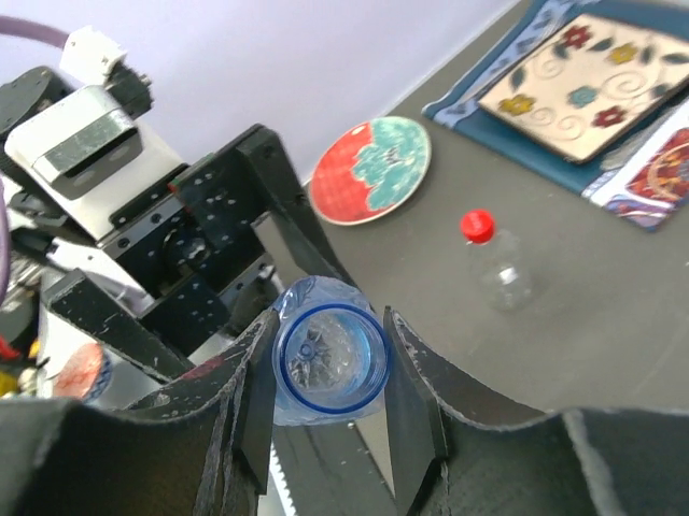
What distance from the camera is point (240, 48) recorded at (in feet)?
2.17

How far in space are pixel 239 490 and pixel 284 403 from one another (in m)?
0.06

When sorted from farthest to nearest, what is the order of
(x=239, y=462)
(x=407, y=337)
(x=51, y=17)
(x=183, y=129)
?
(x=183, y=129) > (x=51, y=17) > (x=407, y=337) > (x=239, y=462)

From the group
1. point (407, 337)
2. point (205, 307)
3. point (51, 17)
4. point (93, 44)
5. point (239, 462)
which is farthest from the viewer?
point (51, 17)

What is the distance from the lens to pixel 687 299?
0.42 metres

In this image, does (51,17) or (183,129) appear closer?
(51,17)

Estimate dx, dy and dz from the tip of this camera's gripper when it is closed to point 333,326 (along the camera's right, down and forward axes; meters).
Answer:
(0.000, 0.000, -0.015)

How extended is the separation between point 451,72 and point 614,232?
0.42 meters

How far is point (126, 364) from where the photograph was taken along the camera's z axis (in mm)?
790

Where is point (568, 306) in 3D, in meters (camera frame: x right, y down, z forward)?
(0.251, 0.051, 0.469)

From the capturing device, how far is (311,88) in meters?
0.75

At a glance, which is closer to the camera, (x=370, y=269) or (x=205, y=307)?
(x=205, y=307)

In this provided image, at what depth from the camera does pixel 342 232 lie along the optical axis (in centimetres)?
68.6

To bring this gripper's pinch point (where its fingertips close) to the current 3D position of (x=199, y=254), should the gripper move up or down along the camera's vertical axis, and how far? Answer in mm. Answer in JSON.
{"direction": "up", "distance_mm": 24}

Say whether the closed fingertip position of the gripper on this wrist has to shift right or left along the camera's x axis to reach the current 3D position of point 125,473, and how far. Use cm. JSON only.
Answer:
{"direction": "left", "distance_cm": 1.9}

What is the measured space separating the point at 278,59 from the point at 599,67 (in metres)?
0.48

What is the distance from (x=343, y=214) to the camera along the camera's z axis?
0.68m

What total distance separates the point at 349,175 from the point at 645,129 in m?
0.42

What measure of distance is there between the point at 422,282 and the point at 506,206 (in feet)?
0.50

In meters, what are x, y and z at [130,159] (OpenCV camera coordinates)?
(-0.106, -0.051, 0.208)

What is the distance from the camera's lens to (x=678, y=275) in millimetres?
431

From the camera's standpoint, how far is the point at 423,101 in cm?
74.2

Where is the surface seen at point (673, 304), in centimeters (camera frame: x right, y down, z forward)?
(33.2, 4.4, 42.1)

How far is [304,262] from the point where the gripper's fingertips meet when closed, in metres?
0.12

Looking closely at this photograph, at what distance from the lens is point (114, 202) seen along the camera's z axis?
0.690 ft

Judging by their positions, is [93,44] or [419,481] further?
[93,44]

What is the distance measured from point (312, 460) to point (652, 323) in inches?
16.12
